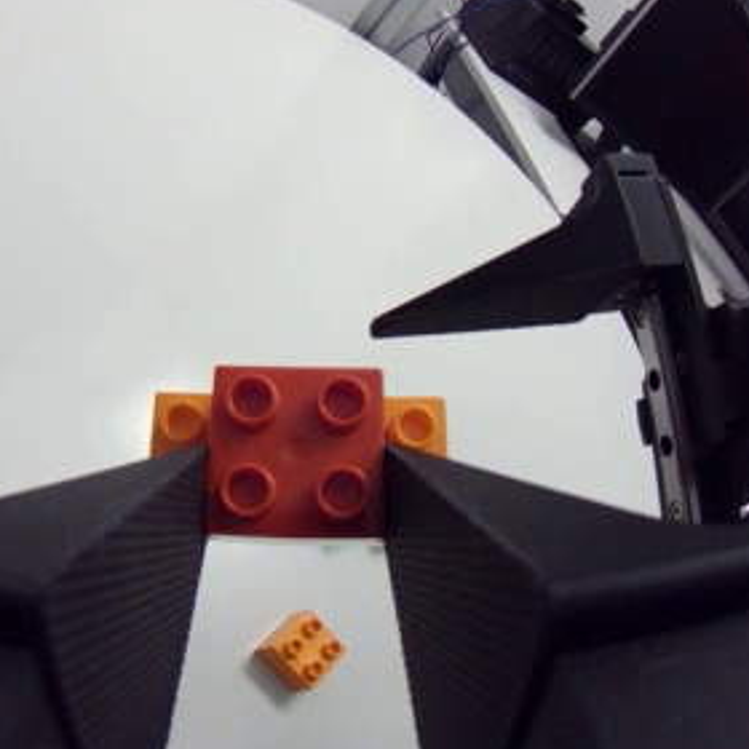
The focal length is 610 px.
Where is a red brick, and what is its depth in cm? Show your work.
Location: (295, 448)
Opposite edges: (295, 367), (295, 536)
Span in pixels = 536 - 367 = 169 px
Physical span ≈ 3.1 cm
Depth = focal length · physical span / span in pixels = 610 · 3.1 / 169 = 11.2 cm
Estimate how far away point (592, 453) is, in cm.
54.2
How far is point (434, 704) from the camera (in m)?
0.063
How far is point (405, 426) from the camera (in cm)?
12.3
